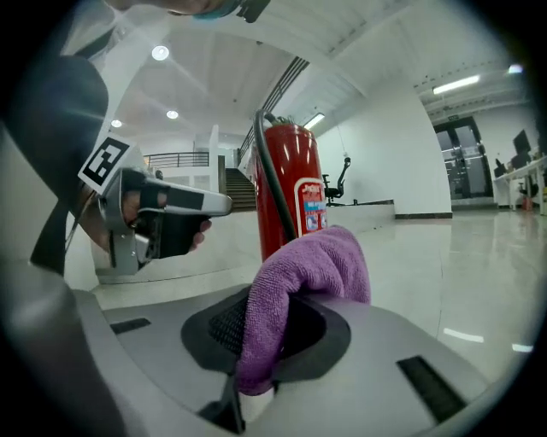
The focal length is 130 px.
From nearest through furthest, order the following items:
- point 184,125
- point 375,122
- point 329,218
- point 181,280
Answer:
point 181,280
point 329,218
point 375,122
point 184,125

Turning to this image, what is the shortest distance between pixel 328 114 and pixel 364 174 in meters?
1.939

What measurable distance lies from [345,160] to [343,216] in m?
1.988

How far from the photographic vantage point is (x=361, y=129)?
205.9 cm

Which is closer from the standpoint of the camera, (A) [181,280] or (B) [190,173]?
(A) [181,280]

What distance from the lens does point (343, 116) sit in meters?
2.348

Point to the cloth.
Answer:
[308,273]

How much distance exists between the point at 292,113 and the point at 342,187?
80.87 inches

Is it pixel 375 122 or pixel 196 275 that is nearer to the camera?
pixel 196 275

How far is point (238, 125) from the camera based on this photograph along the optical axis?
611.6cm

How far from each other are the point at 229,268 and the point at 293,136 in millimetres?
640

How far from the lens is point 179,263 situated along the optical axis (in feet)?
1.726

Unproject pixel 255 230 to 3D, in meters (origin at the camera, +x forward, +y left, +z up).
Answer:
(0.686, 0.082, -0.047)

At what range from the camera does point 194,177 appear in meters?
5.464

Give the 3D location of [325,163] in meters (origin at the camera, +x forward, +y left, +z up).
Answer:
(3.139, -1.447, 1.560)

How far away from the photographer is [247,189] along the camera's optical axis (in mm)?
3863

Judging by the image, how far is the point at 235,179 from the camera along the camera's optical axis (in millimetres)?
4556

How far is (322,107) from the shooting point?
7.981ft
